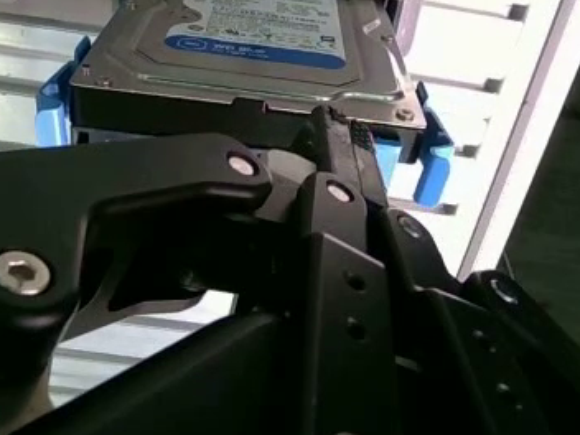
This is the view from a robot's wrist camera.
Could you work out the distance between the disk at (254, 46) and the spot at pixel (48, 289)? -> 0.153 m
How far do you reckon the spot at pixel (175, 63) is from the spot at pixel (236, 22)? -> 0.044 m
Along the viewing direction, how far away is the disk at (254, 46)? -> 0.211 m
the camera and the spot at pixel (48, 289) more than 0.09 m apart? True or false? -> False
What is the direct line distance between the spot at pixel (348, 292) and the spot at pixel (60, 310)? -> 0.039 m
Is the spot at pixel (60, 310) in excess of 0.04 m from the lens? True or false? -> True
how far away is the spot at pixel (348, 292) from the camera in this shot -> 0.092 m
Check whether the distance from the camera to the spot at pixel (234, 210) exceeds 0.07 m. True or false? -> True
